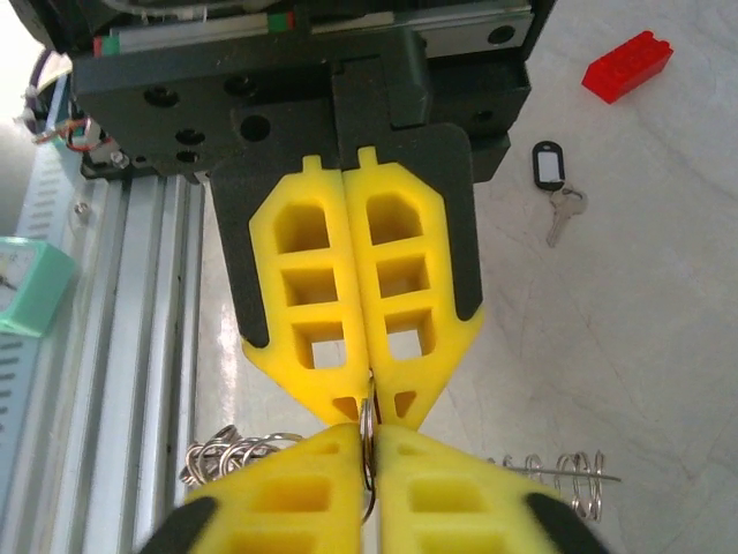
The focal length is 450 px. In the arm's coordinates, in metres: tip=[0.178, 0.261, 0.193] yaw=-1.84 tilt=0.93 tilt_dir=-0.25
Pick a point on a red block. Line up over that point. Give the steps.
Red block: pixel (634, 62)
Spot straight below the gripper: (378, 487)
Offset right in the image ≈ 0.210 m
Offset up in the image ≈ 0.305 m
Image right, in the arm's axes = (cos(yaw), sin(yaw)) = (cos(-1.84), sin(-1.84)) = (-0.266, -0.964)
Image up, in the arm's axes = (-sin(yaw), cos(yaw)) = (0.964, -0.266)
Move = offset right × image right + offset up × image up = 0.210 × (-0.266, -0.964) + 0.305 × (0.964, -0.266) = (0.238, -0.284) m
Target = tip + move = (0.178, 0.261) + (0.238, -0.284) = (0.416, -0.023) m
Length of the move = √(0.238² + (-0.284)²) = 0.371 m
Lined up before the move (within 0.02 m)? 0.371 ≥ 0.02, so no
